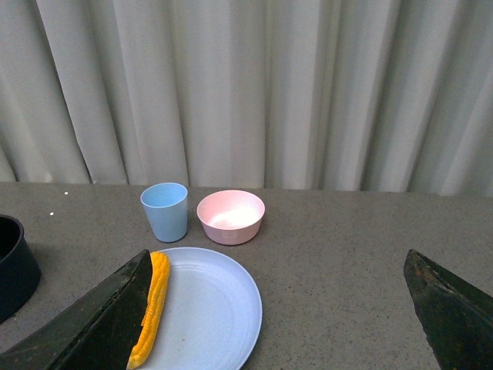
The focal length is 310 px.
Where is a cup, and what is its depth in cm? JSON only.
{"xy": [163, 200], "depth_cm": 54.5}
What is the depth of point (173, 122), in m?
0.619
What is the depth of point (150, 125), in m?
0.615
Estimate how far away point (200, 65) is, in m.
0.563
